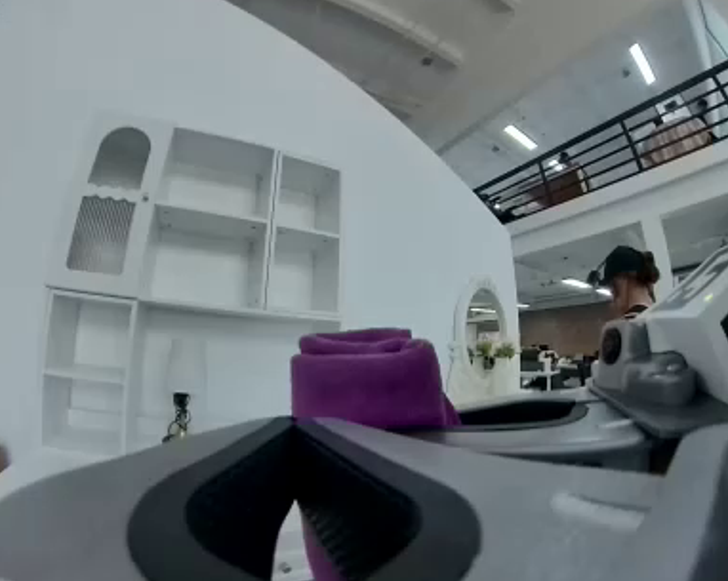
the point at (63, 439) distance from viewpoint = 53.6 centimeters.
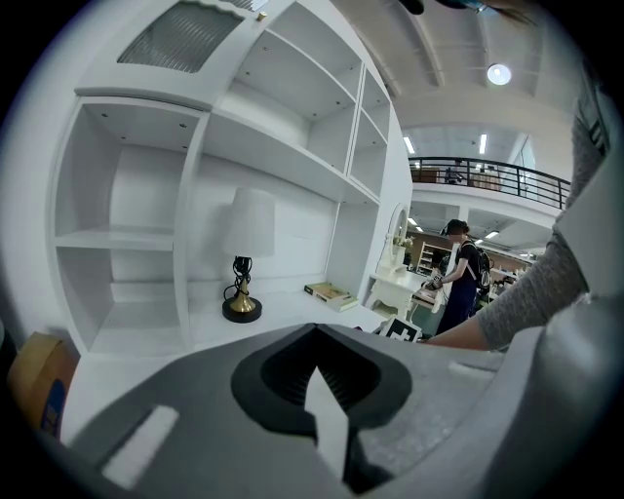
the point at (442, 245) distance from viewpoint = 452.4 centimeters.
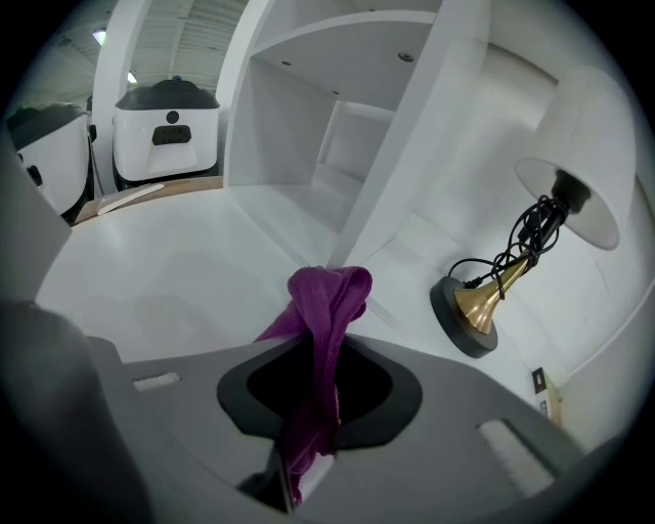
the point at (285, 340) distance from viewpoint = 8.7 centimeters.
